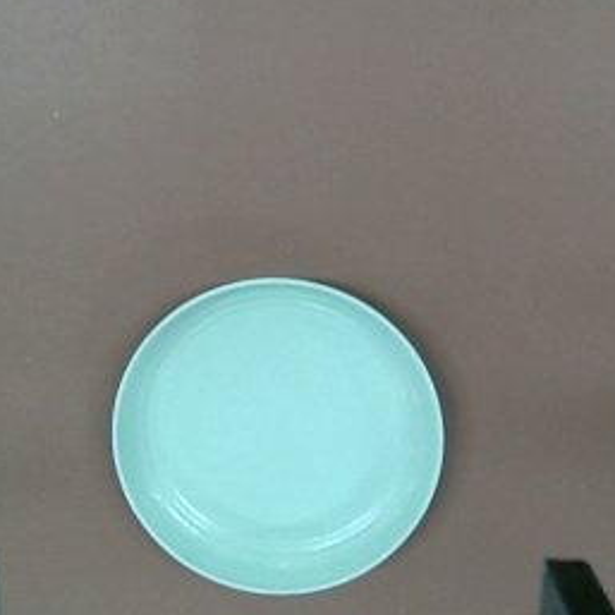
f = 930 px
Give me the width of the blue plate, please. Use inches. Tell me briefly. About 8 inches.
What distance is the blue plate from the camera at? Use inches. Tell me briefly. I'd estimate 22 inches.
